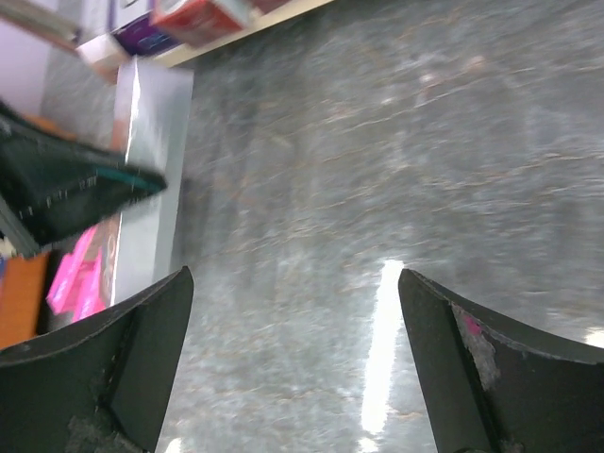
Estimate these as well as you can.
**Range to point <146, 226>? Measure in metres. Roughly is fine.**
About 0.25 m from the camera.

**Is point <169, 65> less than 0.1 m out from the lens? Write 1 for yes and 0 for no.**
0

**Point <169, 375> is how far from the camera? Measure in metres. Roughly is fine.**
Roughly 0.12 m from the viewpoint.

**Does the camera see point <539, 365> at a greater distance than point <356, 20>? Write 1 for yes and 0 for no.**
0

